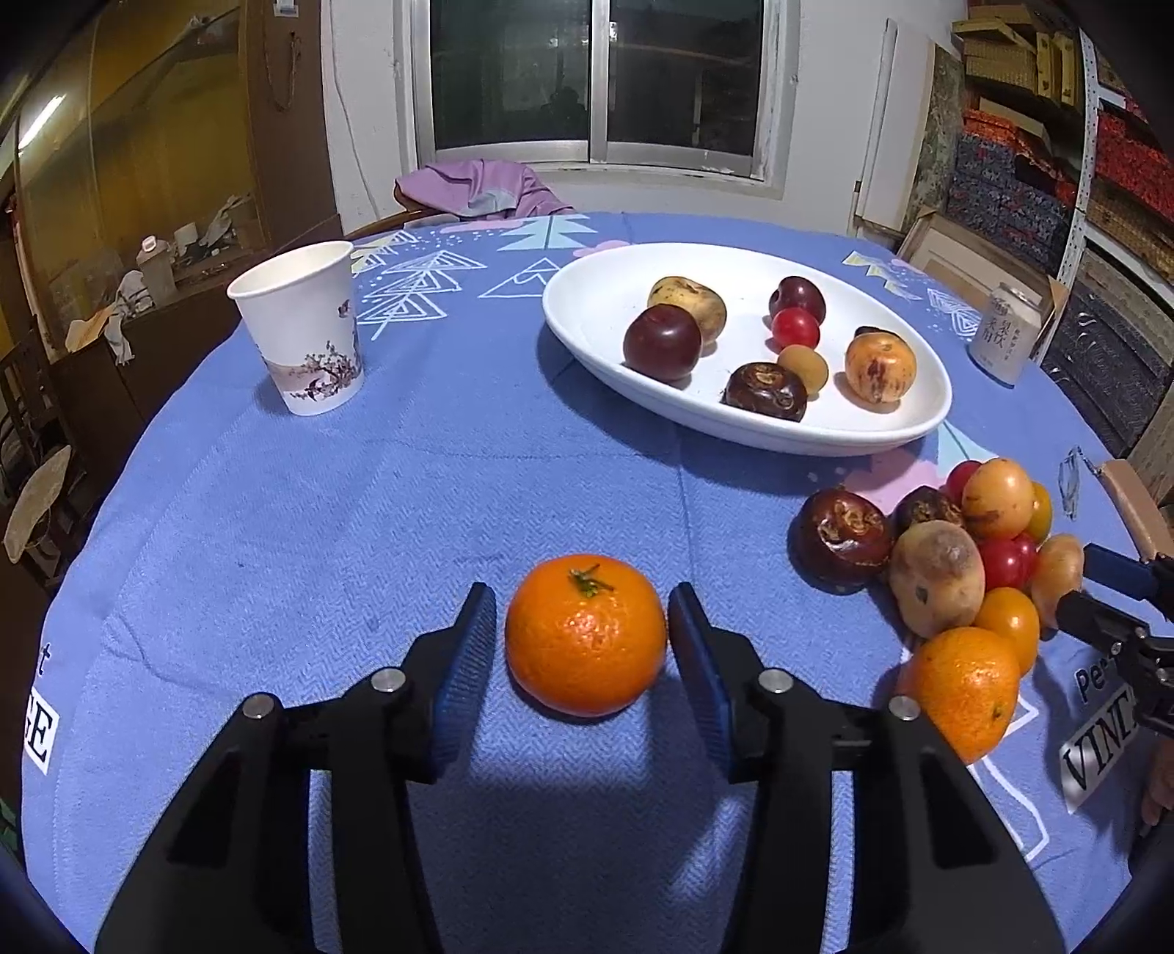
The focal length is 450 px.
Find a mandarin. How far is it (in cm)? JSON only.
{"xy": [585, 635], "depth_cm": 10.0}
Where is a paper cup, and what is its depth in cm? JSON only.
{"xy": [305, 327], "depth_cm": 18.5}
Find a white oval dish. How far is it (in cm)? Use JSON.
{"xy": [588, 309], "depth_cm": 27.0}
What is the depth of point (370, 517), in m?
0.170
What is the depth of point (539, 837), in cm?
9.4
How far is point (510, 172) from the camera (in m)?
0.859
